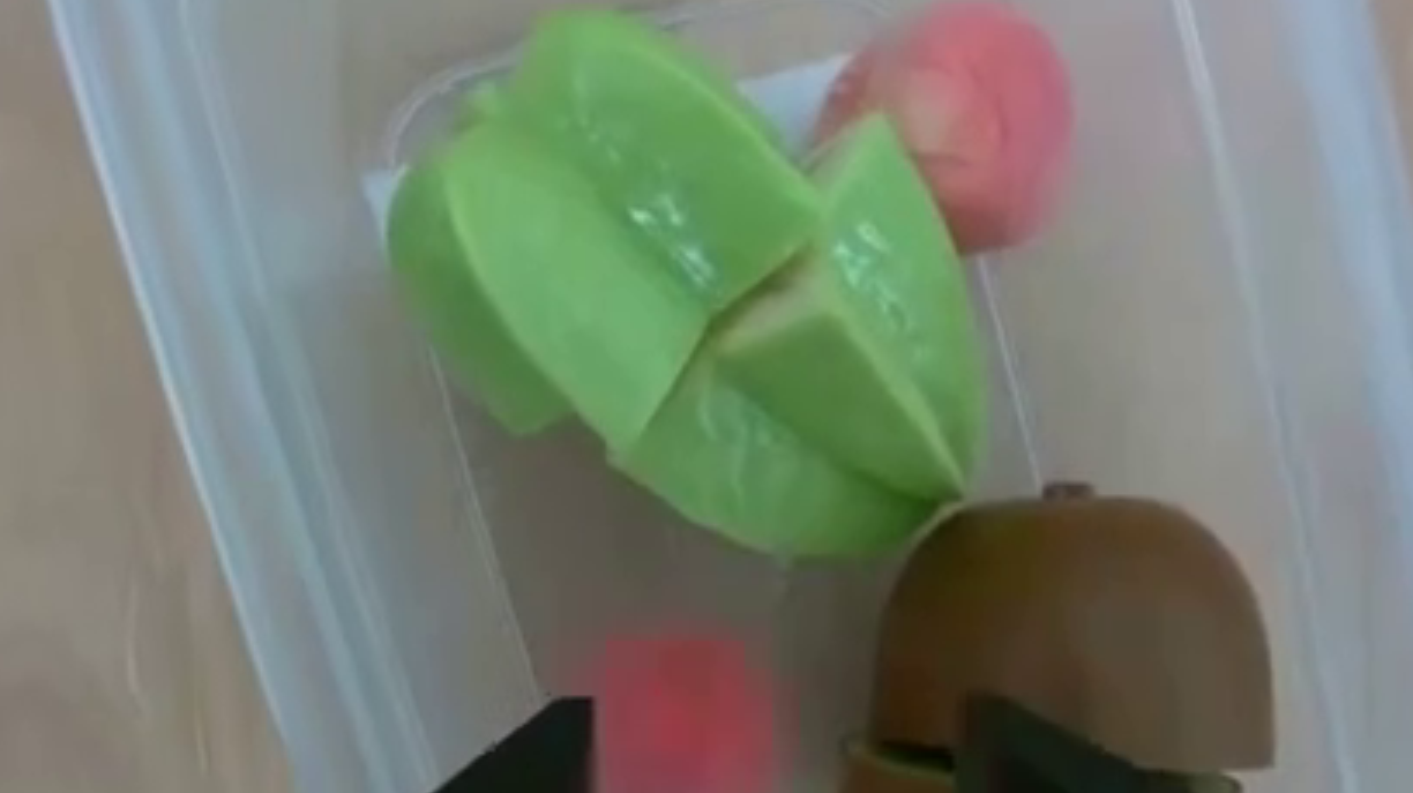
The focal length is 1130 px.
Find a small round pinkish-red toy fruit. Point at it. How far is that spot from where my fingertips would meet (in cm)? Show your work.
Where the fingertips would meet: at (773, 741), depth ≈ 10.9 cm
Small round pinkish-red toy fruit: at (957, 74), depth ≈ 13.0 cm
Forward = object depth - fingertip depth = 13.0 - 10.9 = 2.1 cm
Right of the fingertips ≈ 2.4 cm
Down from the fingertips ≈ -7.4 cm
Total distance = sqrt(forward^2 + right^2 + down^2) = sqrt(2.1^2 + 2.4^2 + (-7.4)^2) = 8.1 cm
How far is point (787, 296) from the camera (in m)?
0.116
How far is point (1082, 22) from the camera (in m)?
0.163
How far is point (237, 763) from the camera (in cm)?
15.5
